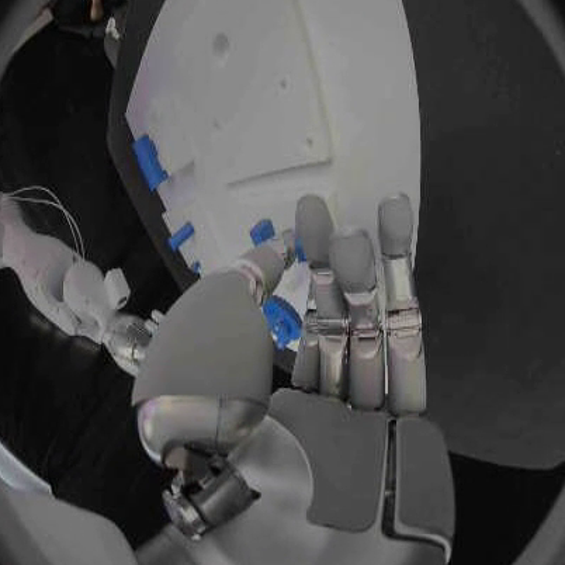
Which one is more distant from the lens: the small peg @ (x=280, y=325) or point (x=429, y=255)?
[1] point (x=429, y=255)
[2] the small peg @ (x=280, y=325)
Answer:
[2] the small peg @ (x=280, y=325)
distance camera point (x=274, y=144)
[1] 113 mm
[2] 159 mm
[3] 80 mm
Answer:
[1] 113 mm
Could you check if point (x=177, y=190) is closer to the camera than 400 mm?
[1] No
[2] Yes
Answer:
[2] Yes
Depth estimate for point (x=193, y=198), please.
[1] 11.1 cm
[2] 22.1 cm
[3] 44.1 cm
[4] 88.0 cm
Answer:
[2] 22.1 cm
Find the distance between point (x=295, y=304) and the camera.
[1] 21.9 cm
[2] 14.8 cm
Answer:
[1] 21.9 cm
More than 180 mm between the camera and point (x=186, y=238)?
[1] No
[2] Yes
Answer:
[2] Yes
